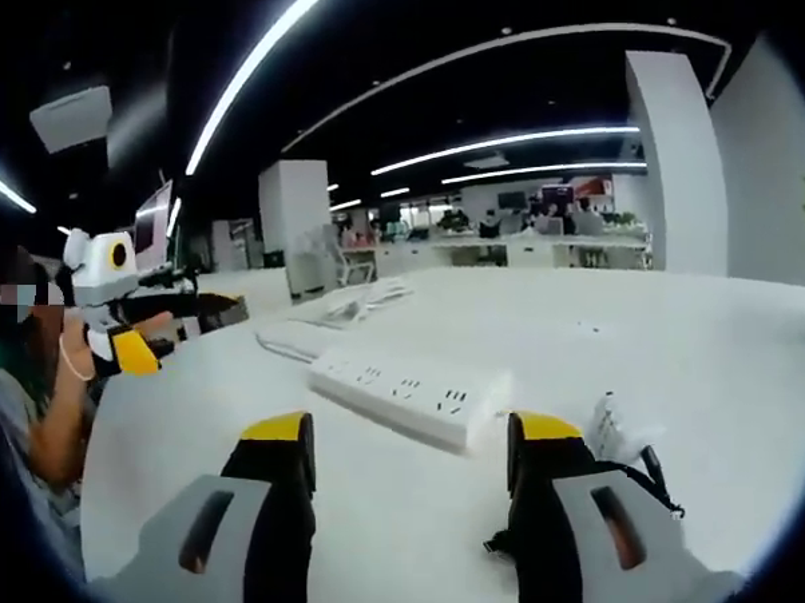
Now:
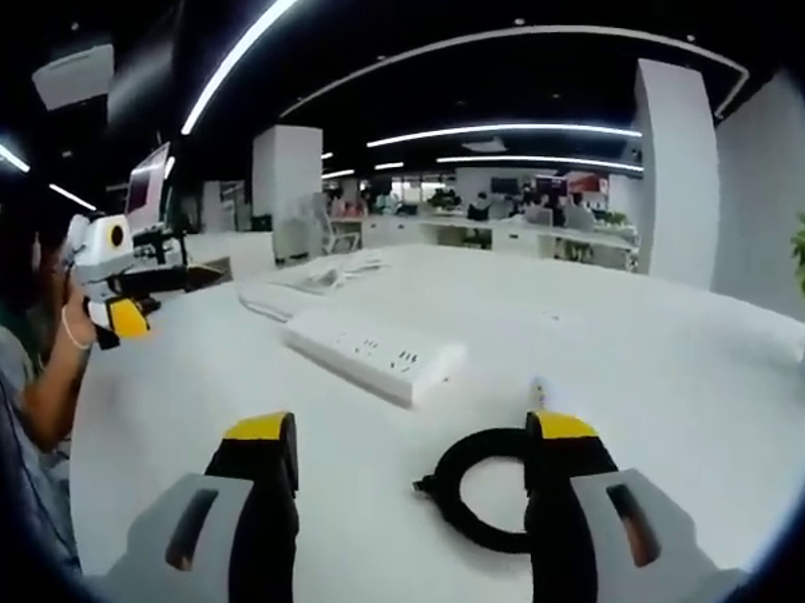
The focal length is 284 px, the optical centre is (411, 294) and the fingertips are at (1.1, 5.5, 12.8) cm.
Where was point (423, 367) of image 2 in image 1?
[474, 405]
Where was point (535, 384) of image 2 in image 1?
[601, 408]
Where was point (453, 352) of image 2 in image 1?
[500, 381]
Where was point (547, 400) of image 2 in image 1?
[616, 424]
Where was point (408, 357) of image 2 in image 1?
[456, 396]
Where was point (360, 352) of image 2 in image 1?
[398, 393]
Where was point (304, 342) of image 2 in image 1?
[332, 385]
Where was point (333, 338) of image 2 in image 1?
[365, 379]
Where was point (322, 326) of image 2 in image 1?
[351, 365]
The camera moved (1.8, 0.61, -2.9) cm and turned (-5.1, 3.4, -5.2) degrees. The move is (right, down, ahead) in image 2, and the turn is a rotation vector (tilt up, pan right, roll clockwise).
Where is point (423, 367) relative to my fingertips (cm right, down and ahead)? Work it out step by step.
Same point in image 1: (474, 405)
Lens distortion: too large to triangulate
Depth ≈ 23.8 cm
Right of the camera = (x − centre x) × depth / focal length = (423 − 411) × 23.8 / 284 = 1.0 cm
Down from the camera = (y − centre y) × depth / focal length = (367 − 294) × 23.8 / 284 = 6.1 cm
From the fingertips = (right, down, depth) − fingertips = (1.0, 6.1, 23.8) − (1.1, 5.5, 12.8) = (-0.1, 0.6, 11.0) cm
Would the fingertips close on that exact spot? no
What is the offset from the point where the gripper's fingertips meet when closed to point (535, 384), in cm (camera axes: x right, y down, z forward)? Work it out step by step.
Same point in image 1: (601, 408)
Lens distortion: too large to triangulate
Depth ≈ 19.9 cm
Right of the camera ≈ 9.7 cm
Down from the camera ≈ 7.1 cm
From the fingertips = (right, down, depth) − fingertips = (9.7, 7.1, 19.9) − (1.1, 5.5, 12.8) = (8.6, 1.6, 7.1) cm
Would the fingertips close on that exact spot? no
